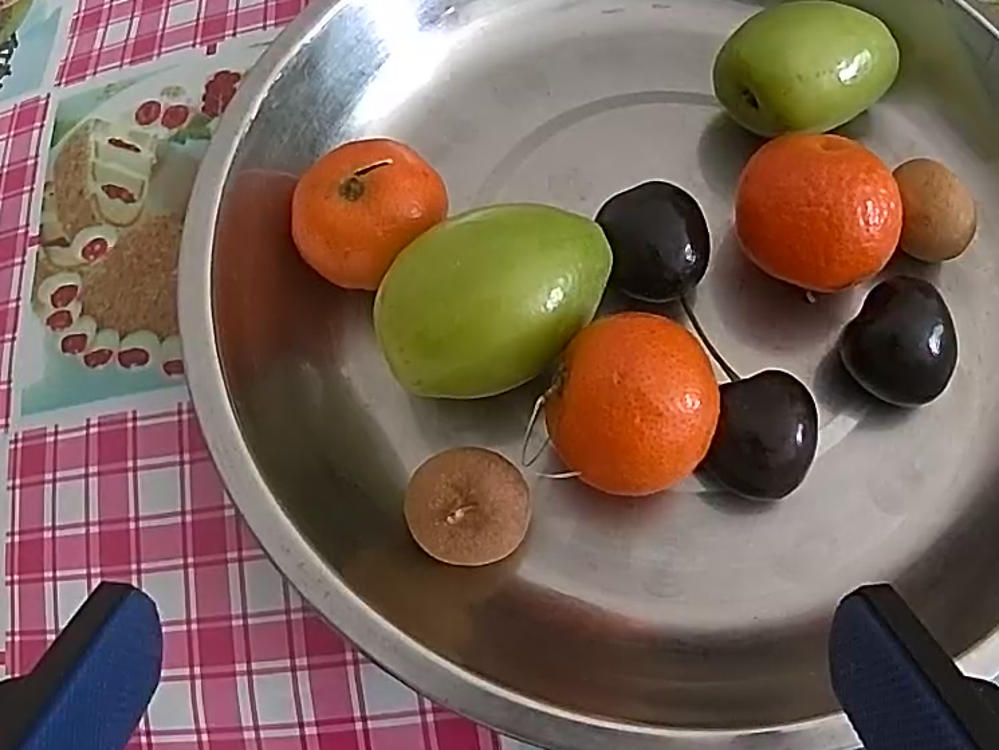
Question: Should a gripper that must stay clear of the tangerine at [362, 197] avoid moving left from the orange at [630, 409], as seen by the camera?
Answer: Yes.

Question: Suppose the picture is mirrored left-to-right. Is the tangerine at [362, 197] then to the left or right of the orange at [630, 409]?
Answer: Right.

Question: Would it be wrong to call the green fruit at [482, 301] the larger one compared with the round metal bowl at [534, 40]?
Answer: Yes.

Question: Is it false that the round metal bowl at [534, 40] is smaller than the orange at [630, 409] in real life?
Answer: Yes.

